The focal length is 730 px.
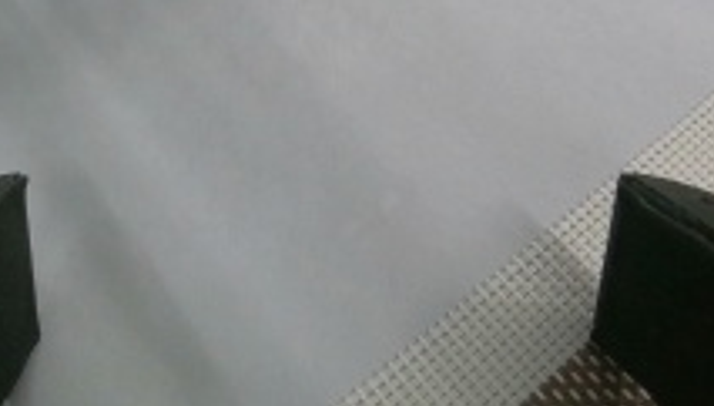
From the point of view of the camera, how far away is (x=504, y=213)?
0.374ft

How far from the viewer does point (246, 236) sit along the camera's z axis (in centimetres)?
10.7

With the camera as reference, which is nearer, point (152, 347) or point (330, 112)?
point (152, 347)

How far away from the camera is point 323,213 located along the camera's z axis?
11.0 cm

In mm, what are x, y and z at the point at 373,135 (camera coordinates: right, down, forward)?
(2, -11, 117)

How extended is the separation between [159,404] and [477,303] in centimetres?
4.6

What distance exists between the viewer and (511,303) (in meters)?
0.107

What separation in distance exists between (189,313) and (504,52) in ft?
0.227

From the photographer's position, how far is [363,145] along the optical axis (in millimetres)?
116

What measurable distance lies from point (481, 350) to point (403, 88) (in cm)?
4.4

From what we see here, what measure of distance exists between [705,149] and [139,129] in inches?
3.55

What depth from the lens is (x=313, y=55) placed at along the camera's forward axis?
0.402 feet

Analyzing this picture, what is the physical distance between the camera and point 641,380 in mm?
89

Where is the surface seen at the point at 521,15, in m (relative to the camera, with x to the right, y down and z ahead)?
(0.028, -0.033, 0.132)

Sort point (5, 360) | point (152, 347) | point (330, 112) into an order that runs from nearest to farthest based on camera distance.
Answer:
point (5, 360)
point (152, 347)
point (330, 112)

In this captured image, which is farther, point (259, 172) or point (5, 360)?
point (259, 172)

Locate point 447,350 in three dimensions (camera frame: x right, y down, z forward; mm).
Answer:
(12, 20, 103)

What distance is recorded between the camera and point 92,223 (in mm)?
104

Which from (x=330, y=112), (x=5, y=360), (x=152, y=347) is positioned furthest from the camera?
(x=330, y=112)

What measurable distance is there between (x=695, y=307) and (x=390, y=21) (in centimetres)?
7.0

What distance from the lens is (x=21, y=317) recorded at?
8.4 cm

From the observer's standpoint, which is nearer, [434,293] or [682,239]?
[682,239]

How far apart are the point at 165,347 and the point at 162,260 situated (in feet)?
0.042
